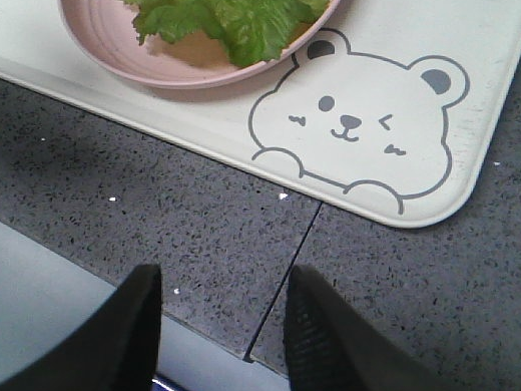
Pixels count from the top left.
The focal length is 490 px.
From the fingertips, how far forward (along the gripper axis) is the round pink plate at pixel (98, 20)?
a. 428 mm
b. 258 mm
b
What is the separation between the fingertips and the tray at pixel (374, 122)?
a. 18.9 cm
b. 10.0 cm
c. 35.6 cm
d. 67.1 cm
a
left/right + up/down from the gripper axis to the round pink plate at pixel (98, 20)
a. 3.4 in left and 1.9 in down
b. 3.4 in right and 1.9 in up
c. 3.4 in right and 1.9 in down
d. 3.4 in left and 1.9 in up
d
